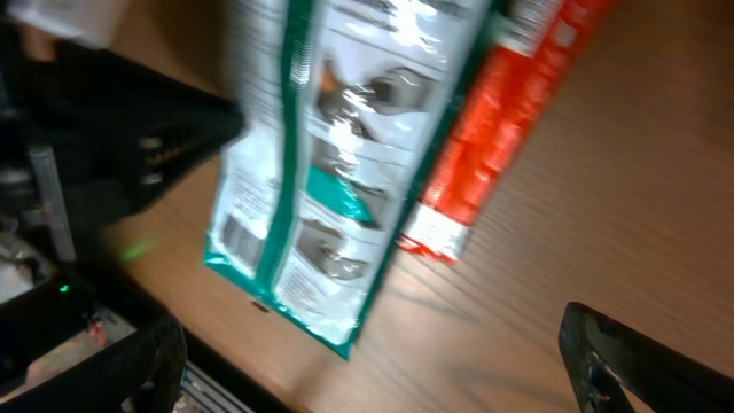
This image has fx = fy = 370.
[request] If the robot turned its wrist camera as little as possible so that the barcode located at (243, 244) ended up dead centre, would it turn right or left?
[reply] left
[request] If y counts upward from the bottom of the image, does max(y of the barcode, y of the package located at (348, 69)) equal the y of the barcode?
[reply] no
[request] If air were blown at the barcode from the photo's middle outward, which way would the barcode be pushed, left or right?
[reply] left
